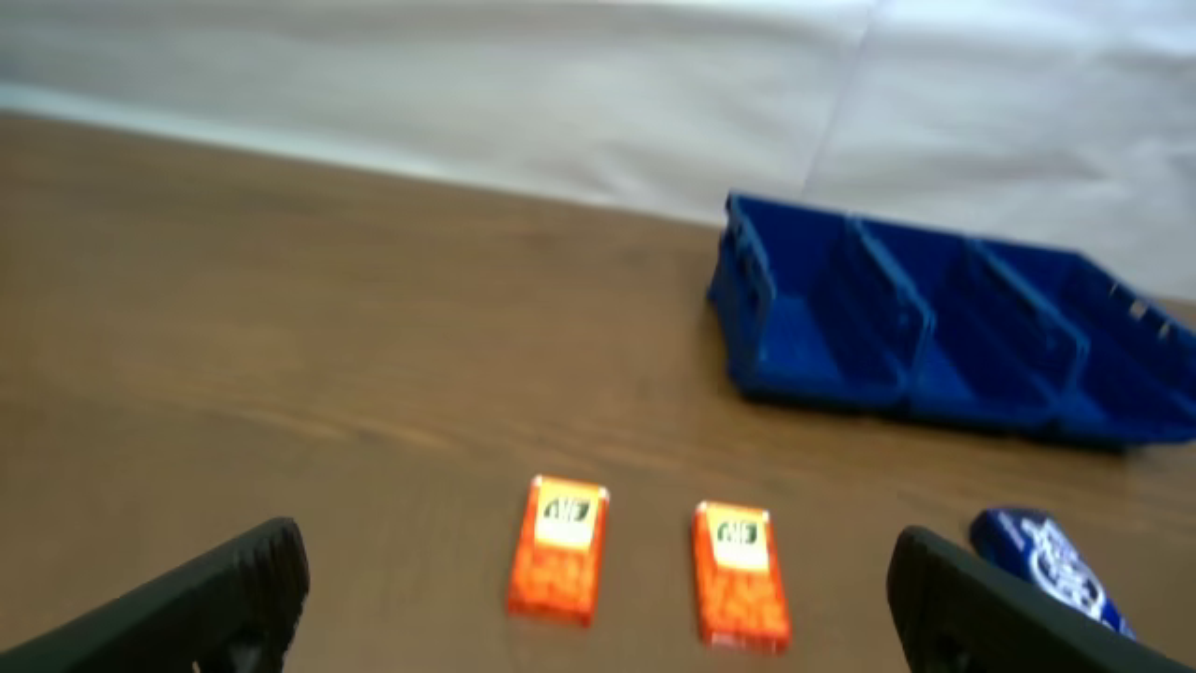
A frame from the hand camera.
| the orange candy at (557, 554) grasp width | 3.7 cm. |
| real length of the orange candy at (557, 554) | 6.4 cm. |
